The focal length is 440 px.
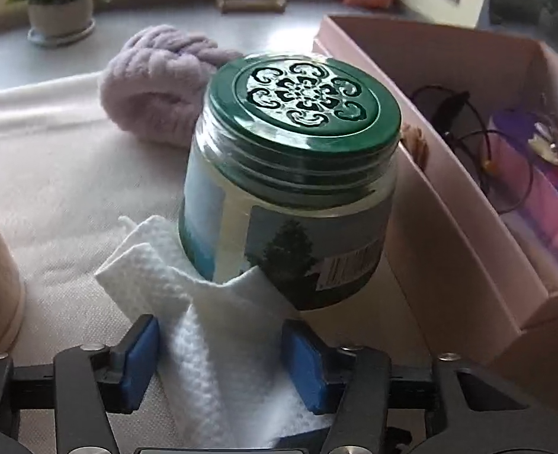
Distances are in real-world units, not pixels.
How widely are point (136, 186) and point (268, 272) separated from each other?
0.362 feet

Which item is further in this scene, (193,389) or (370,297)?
(370,297)

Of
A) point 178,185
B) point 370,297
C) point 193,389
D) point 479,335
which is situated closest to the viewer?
point 193,389

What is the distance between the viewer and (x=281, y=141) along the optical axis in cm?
12.2

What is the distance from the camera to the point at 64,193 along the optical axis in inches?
8.36

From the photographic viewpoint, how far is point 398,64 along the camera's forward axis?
263 mm

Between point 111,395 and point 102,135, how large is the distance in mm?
200

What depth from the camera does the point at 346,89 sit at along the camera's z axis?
146 mm

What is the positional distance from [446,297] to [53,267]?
16.9 centimetres

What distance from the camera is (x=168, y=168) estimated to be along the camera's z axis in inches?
9.18

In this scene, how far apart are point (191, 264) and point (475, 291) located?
10.5 centimetres

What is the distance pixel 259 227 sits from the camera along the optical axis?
13.6cm

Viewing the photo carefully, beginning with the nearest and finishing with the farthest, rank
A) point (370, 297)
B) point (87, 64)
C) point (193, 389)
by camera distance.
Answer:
point (193, 389) → point (370, 297) → point (87, 64)

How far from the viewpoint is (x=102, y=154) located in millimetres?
236

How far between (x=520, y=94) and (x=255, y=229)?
0.944 feet

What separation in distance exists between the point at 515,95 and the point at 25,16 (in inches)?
77.97

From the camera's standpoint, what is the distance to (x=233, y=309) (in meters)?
0.135

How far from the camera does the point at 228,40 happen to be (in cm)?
156.9

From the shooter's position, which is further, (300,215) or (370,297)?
(370,297)

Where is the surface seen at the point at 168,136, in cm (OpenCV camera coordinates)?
(-6.0, -5.0, 23.4)

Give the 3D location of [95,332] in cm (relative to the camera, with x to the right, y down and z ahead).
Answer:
(-7.3, 4.3, 16.5)

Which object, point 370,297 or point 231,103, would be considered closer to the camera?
point 231,103

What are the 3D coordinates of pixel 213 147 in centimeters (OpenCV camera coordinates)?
(-2.0, -2.5, 13.4)
